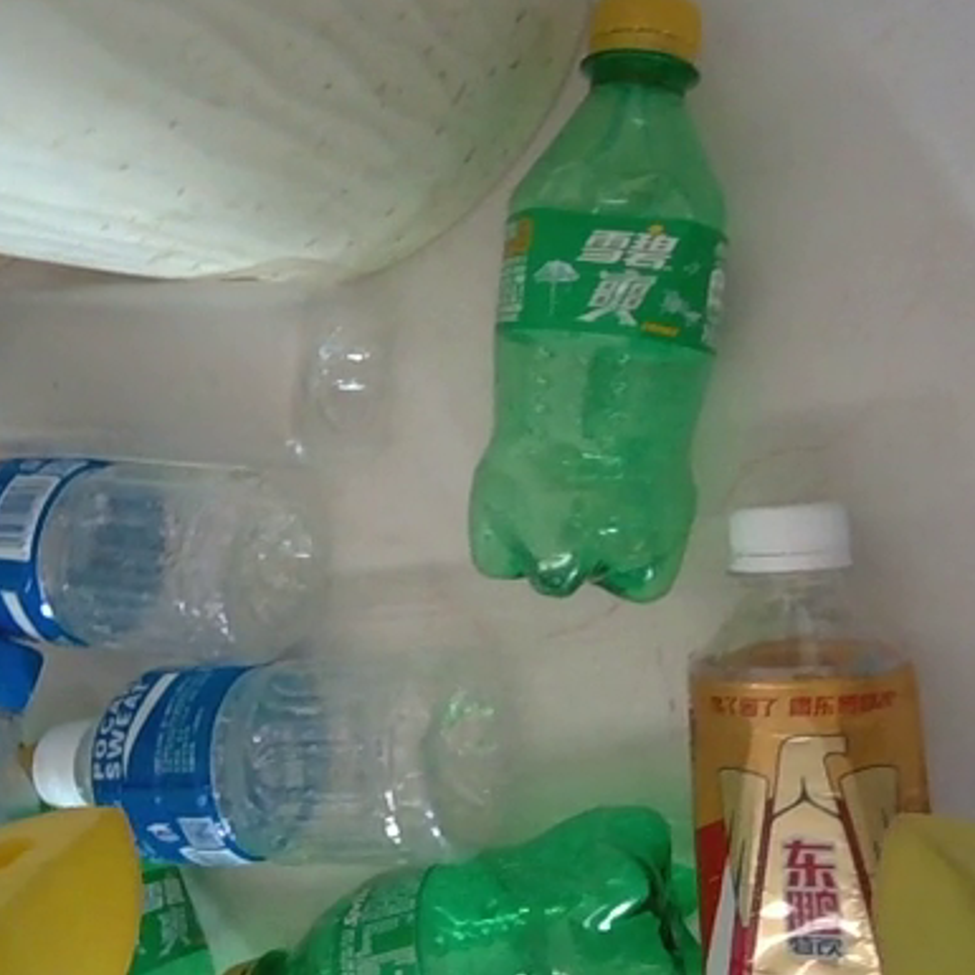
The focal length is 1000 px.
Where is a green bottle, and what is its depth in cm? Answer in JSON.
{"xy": [535, 948], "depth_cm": 27.0}
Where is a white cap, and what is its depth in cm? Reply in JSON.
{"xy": [806, 535], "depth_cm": 24.8}
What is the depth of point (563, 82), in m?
0.30
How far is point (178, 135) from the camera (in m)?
0.20
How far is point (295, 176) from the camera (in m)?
0.24
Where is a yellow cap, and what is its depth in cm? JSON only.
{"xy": [659, 21], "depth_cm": 25.8}
